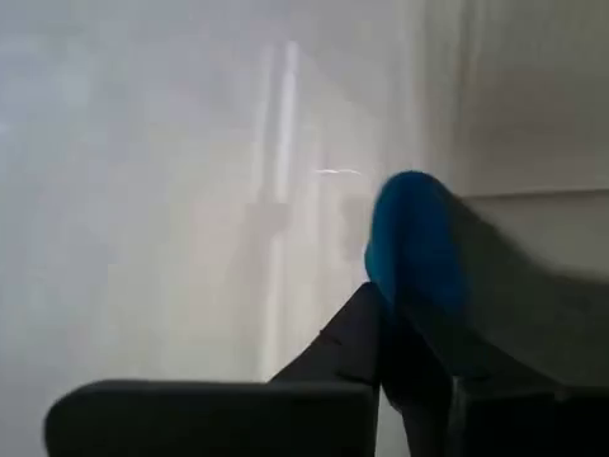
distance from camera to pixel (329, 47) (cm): 23.0
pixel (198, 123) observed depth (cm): 22.2
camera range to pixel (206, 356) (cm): 16.9
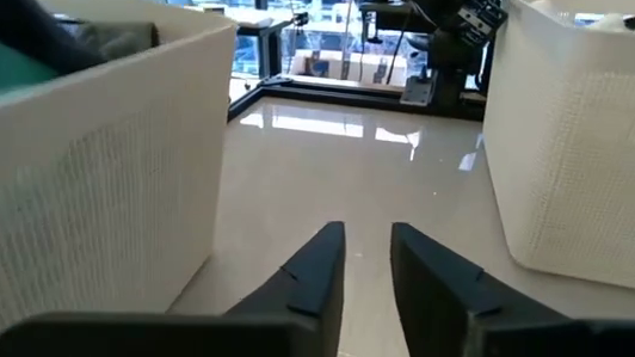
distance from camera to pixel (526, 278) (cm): 35.7
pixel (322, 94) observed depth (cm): 80.0
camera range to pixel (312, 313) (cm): 5.9
